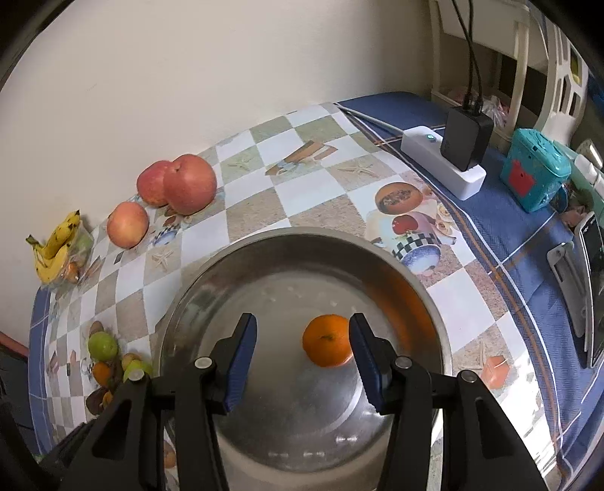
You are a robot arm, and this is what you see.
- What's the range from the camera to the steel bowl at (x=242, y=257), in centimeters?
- 20 centimeters
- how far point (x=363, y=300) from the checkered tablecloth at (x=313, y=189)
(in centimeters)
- 13 centimeters
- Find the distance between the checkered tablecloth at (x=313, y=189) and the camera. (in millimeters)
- 239 millimeters
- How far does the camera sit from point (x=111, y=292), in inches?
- 10 inches
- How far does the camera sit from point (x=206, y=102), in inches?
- 12 inches
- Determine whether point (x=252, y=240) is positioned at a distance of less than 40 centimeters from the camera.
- yes
